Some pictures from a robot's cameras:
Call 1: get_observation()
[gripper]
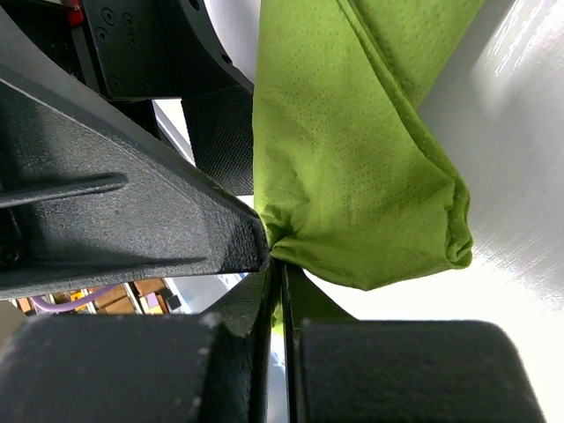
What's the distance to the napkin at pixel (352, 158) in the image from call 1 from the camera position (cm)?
11.3
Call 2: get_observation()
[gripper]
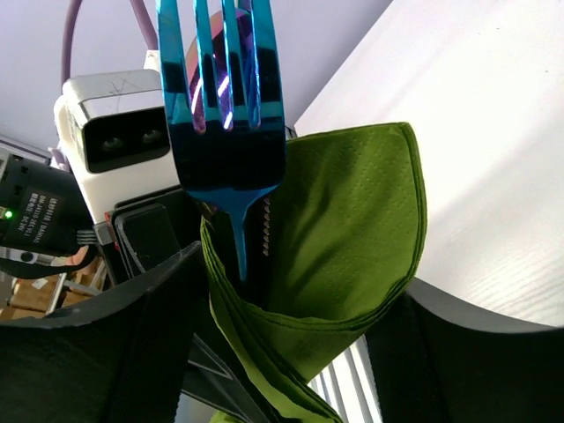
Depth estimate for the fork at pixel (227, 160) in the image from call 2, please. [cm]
9.3
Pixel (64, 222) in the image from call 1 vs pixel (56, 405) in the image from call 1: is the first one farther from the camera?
yes
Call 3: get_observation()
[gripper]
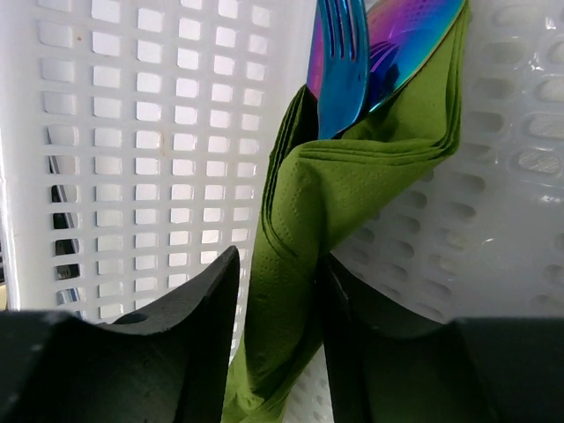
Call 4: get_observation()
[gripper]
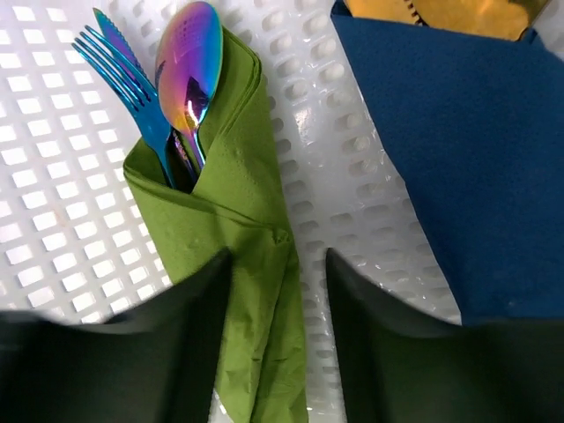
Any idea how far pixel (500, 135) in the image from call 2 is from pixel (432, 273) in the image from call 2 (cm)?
14.3
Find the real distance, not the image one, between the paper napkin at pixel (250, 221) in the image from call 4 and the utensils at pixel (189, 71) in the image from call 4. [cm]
6.7
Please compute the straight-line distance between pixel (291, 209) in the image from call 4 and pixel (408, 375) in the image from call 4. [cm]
10.8
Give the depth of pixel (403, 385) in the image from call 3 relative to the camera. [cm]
5.2
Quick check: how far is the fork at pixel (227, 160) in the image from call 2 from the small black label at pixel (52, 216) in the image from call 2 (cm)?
16.4
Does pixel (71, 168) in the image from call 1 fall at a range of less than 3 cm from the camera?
no
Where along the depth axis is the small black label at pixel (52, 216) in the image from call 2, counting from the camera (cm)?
20.1
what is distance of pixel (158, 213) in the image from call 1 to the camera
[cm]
7.3
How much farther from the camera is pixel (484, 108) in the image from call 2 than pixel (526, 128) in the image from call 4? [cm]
23.8
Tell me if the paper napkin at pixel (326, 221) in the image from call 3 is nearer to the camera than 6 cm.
no
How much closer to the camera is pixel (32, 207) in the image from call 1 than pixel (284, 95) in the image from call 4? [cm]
5.6
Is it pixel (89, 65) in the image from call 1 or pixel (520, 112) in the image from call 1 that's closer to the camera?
pixel (520, 112) in the image from call 1
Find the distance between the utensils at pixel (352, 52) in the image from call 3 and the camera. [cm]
10.8
